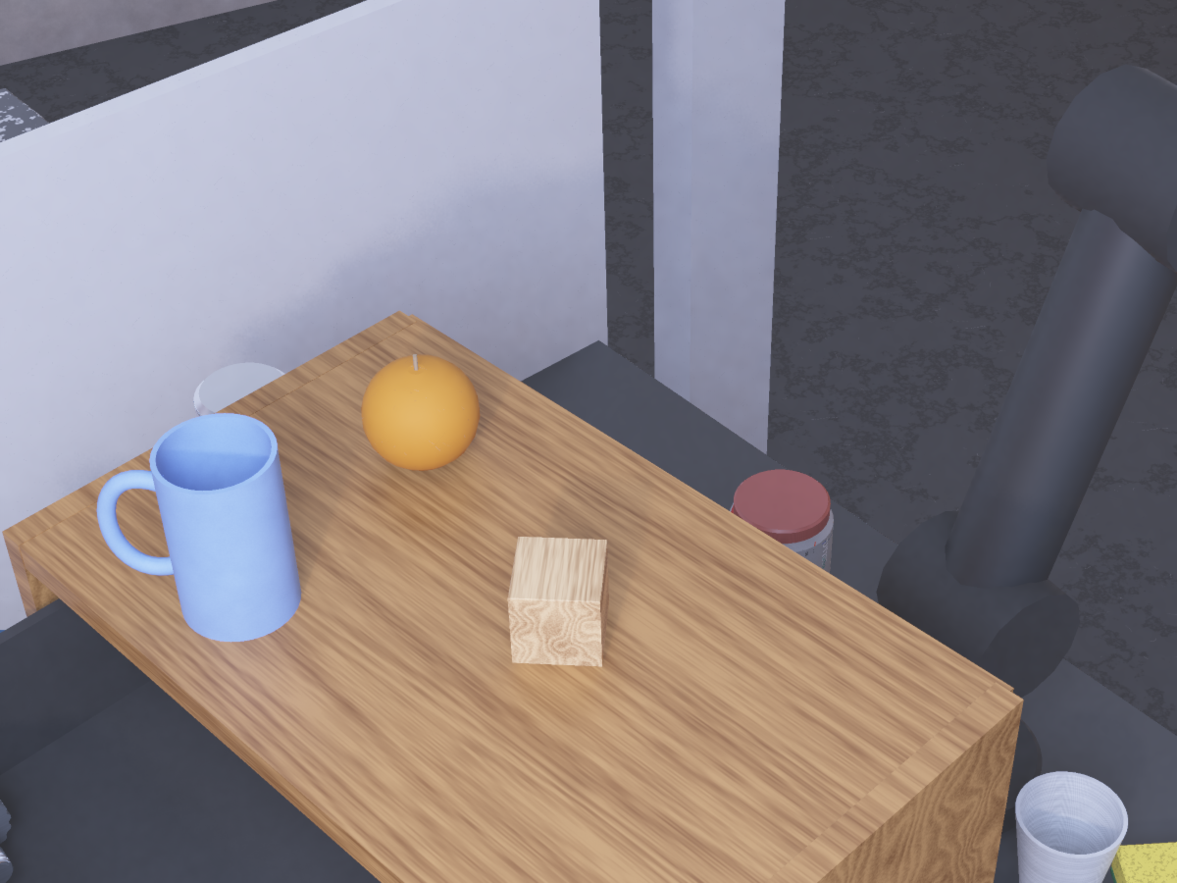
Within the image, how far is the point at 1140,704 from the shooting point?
280.2cm

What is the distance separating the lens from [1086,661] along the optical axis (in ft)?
9.413

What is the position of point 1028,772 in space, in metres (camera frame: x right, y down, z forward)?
(0.336, 0.253, 1.505)

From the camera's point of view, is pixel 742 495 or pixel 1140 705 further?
pixel 1140 705

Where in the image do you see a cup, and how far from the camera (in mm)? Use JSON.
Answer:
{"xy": [1068, 828], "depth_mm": 1466}

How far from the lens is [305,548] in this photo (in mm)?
1128

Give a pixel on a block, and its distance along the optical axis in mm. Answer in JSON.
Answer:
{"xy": [559, 601], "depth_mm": 1022}

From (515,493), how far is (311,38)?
22.78 inches

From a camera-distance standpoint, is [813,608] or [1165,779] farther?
[1165,779]

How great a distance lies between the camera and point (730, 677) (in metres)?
1.042

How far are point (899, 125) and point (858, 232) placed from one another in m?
0.410

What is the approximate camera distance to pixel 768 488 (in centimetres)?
160.1

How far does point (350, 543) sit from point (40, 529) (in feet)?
0.600

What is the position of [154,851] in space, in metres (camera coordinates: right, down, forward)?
(-0.250, 0.236, 1.135)

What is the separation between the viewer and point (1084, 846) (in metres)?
1.465

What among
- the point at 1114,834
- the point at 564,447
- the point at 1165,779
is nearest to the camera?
the point at 564,447

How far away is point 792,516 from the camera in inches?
61.95

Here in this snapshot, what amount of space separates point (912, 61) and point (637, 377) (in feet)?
8.210

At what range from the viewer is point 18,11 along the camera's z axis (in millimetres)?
4292
